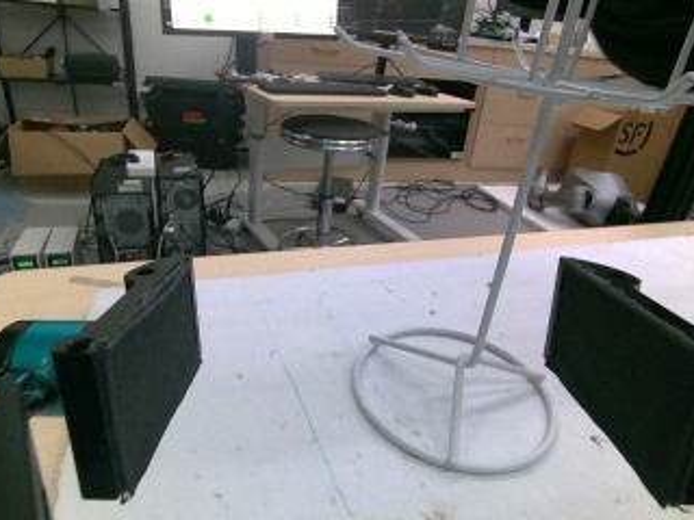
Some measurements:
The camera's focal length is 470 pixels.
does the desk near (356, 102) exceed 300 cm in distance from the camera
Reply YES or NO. NO
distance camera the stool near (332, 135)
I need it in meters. 1.377
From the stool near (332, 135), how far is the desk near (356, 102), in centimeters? 19.0
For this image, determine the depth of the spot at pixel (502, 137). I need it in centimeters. 301.4
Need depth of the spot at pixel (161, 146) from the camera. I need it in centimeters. 269.5
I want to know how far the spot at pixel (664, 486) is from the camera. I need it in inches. 2.8
